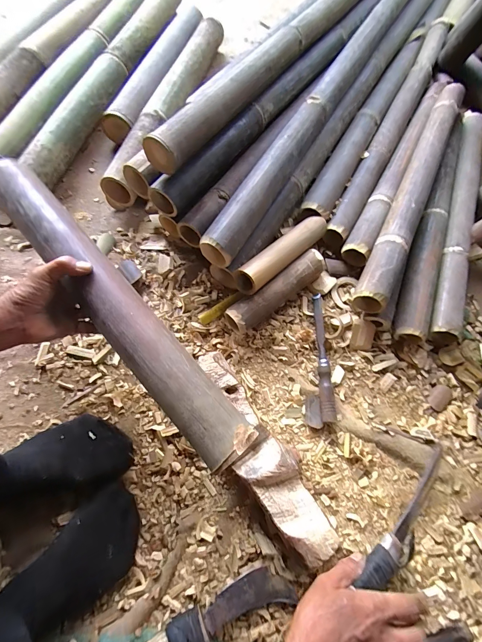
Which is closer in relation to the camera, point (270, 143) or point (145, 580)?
point (145, 580)

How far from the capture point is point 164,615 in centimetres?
42.6

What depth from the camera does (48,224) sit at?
1.442ft

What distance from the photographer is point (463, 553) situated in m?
0.468

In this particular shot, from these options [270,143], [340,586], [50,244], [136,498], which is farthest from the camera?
[270,143]

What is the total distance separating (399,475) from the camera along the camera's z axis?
1.675 feet

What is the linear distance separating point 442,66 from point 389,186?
0.516 meters

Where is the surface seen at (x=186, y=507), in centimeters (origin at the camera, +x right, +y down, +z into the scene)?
(-8.4, 28.9, 47.5)

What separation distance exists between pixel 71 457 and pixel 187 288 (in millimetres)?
338

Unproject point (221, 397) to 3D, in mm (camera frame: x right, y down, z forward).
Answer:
(-25, 96, 385)

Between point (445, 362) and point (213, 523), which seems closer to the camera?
point (213, 523)

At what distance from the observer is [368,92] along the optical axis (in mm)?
790

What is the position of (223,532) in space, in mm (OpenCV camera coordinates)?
(-27, 322, 468)

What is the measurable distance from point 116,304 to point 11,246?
1.249 ft

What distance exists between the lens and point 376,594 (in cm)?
34.8

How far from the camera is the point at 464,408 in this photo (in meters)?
0.549

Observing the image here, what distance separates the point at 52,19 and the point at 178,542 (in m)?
1.207

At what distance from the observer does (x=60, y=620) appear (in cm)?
40.1

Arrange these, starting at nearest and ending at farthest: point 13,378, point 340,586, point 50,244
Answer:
point 340,586 → point 50,244 → point 13,378

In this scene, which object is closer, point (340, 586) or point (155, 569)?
point (340, 586)

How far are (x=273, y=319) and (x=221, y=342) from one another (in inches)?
4.29

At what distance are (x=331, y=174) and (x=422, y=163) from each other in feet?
0.610

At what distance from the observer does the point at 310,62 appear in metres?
0.718
